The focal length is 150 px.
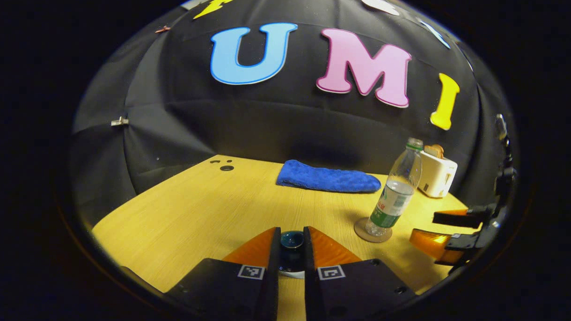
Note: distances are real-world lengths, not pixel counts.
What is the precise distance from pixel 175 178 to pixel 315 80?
2.072 feet

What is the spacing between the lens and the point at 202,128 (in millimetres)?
612

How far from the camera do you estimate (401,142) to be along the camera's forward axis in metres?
0.490

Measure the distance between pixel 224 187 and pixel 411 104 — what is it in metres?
0.762

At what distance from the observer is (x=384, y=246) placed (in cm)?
20.2

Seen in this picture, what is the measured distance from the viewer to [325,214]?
13.32 inches

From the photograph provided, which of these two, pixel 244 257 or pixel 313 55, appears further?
pixel 313 55

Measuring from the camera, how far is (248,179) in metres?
0.515

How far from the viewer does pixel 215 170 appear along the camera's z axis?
56.3cm

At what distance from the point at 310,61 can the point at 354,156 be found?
1.468 feet

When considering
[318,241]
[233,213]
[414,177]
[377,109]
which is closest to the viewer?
[318,241]

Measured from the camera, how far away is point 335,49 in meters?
0.364

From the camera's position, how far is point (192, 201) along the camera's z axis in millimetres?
331

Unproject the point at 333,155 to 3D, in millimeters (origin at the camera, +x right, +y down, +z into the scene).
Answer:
(190, -22, 582)

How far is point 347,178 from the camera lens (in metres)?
0.506

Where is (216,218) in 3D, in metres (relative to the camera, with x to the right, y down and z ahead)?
(-0.152, 0.143, 0.288)

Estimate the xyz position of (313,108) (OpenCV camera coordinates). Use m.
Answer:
(0.098, -0.209, 0.499)

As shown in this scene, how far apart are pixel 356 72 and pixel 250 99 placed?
40.0 cm

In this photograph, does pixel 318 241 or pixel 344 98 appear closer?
pixel 318 241

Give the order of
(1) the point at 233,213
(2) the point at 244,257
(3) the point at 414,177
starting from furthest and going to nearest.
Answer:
1. (1) the point at 233,213
2. (3) the point at 414,177
3. (2) the point at 244,257

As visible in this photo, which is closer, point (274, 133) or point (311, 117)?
point (311, 117)

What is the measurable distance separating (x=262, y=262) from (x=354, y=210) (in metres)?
0.344

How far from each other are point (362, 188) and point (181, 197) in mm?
548
